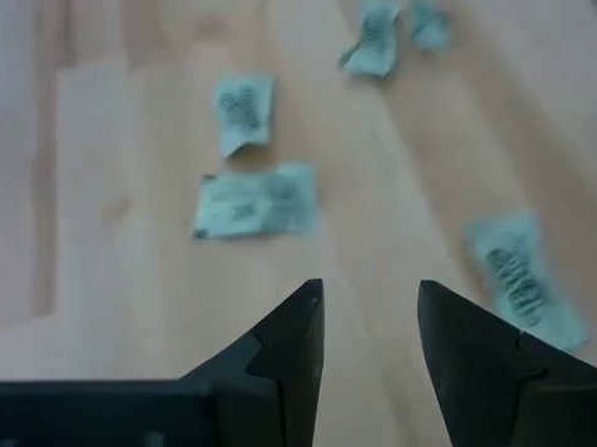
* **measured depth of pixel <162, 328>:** 17.9 cm.
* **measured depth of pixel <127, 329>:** 18.2 cm.
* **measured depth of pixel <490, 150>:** 18.9 cm.
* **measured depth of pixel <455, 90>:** 20.8 cm.
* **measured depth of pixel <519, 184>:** 17.9 cm.
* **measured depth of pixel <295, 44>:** 24.0 cm.
